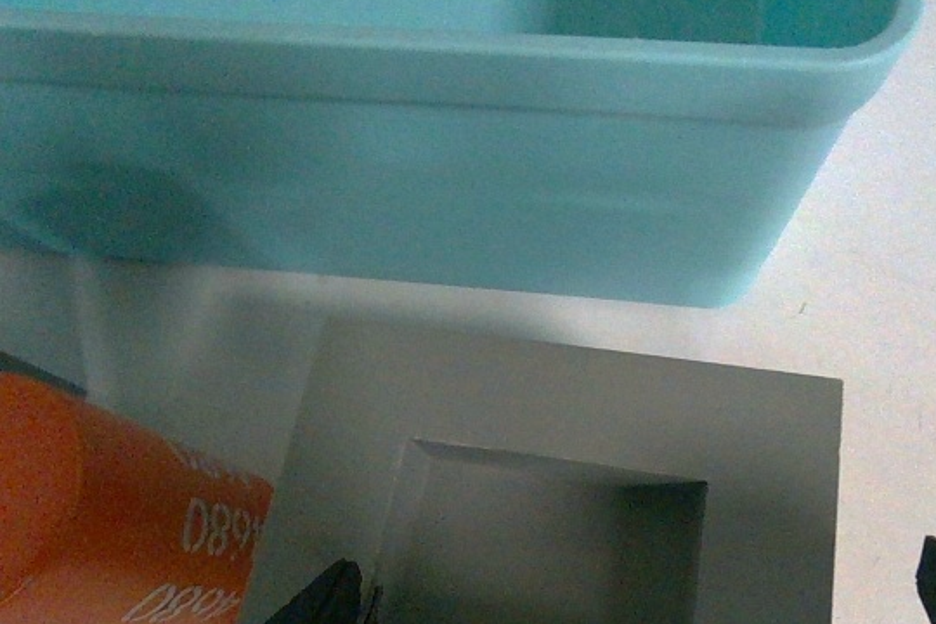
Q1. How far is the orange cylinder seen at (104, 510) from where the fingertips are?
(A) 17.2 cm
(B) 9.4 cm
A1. B

